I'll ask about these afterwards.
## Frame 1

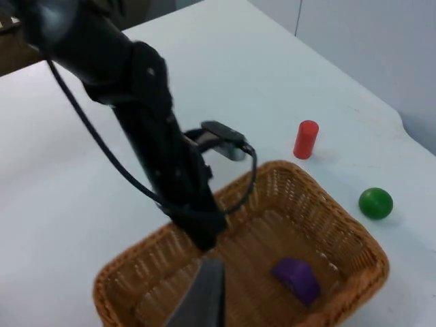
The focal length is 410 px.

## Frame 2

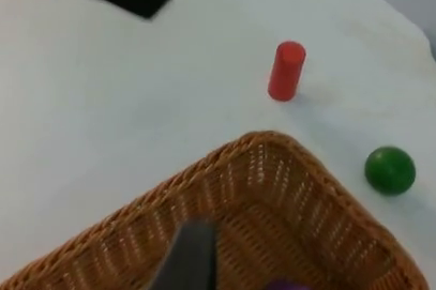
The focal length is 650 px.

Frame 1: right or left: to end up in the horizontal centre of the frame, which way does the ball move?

left

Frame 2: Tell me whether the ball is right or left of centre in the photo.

right

